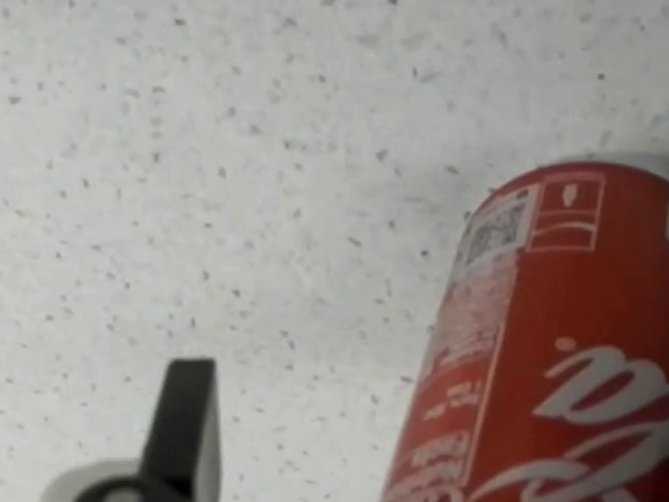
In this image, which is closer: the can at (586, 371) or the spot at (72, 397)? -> the can at (586, 371)
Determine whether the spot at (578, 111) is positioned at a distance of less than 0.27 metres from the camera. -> yep
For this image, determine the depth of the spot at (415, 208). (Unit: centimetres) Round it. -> 23 centimetres
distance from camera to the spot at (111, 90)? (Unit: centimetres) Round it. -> 24 centimetres
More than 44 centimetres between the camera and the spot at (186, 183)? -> nope
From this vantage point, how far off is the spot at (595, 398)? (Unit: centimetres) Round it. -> 16 centimetres
